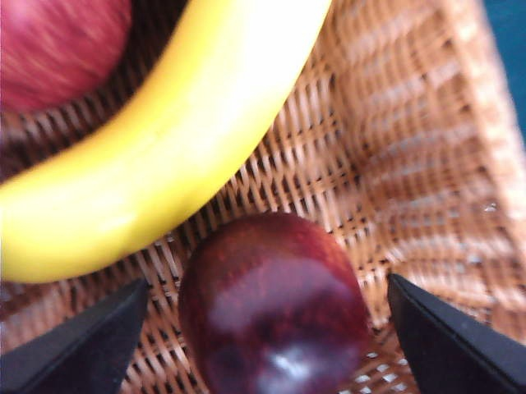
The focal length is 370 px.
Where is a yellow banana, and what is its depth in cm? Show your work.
Location: (157, 156)
Edges: (129, 101), (216, 191)
Size in pixels = sqrt((216 - 129)^2 + (191 - 101)^2) = 125 px
Physical size ≈ 4.1 cm
Depth = focal length * physical size / size in pixels = 370 * 4.1 / 125 = 12.1 cm
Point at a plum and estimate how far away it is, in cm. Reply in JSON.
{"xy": [275, 304], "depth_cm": 10.7}
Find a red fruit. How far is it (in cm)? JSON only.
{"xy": [57, 45], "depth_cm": 10.0}
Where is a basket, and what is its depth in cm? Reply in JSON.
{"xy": [410, 165], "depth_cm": 14.1}
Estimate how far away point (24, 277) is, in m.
0.109
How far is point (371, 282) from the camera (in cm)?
17.0
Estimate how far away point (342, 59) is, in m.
0.153
